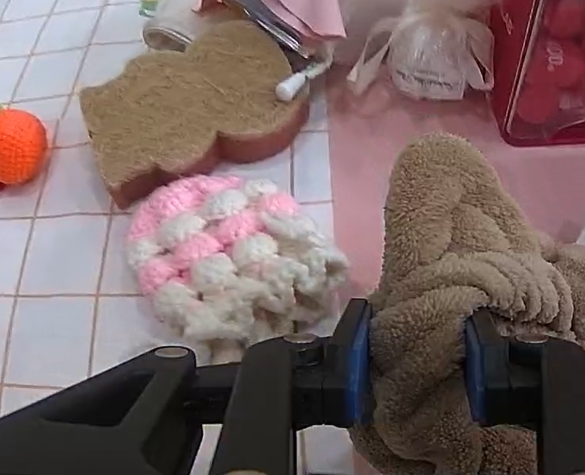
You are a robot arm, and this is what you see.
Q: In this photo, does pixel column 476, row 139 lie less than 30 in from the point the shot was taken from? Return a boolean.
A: true
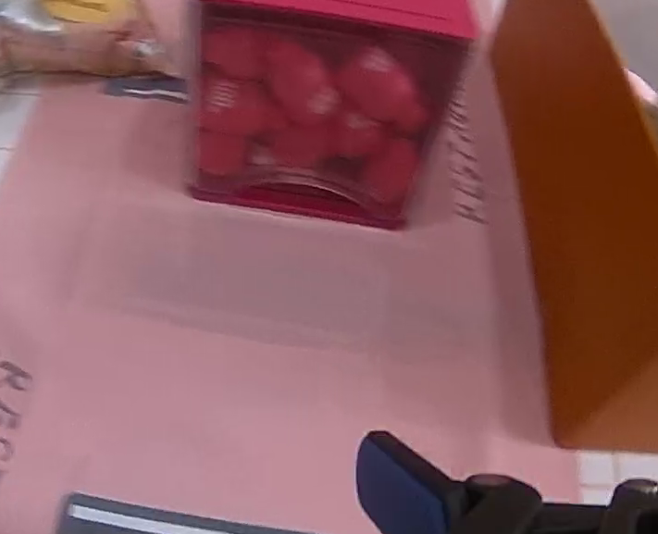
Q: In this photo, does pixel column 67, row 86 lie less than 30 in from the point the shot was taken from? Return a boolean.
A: true
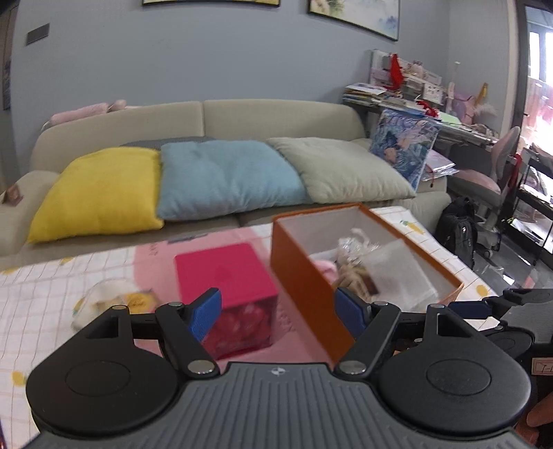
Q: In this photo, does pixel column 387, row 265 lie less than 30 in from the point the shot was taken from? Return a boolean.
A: true
